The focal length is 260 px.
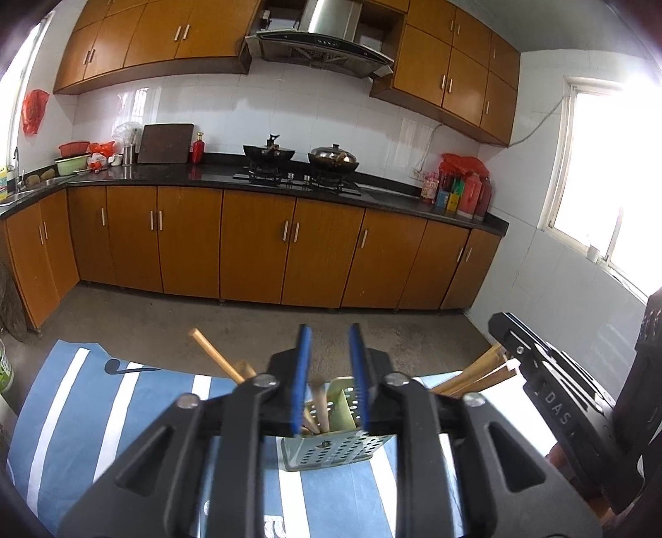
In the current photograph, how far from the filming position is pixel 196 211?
1.13 m

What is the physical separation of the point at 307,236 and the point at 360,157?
817 millimetres

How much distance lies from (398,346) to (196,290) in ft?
4.12

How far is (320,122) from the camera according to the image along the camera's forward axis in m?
1.54

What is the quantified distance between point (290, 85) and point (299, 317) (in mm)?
1543

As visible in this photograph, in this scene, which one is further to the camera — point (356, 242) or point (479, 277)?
point (479, 277)

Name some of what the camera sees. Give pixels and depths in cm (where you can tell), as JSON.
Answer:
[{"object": "perforated metal utensil holder", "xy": [331, 448], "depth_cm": 22.5}, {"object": "blue striped cloth", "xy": [123, 397]}, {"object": "concrete floor", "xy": [248, 323], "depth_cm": 138.5}, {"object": "bright window", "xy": [596, 174]}]

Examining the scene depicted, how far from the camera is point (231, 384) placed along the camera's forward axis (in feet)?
1.17

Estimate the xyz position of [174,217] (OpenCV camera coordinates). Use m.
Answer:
(-0.807, -0.270, 1.120)

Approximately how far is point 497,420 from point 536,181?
6.408 feet

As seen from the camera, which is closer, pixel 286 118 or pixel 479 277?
pixel 286 118

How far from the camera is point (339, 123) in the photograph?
1.56 meters

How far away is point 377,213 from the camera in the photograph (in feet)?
4.39

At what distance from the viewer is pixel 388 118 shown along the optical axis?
159.6 cm

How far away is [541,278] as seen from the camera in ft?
4.06

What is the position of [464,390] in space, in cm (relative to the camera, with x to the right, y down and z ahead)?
(12.0, 10.7, 18.6)

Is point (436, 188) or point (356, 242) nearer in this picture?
point (356, 242)

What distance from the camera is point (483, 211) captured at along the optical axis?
5.572 feet
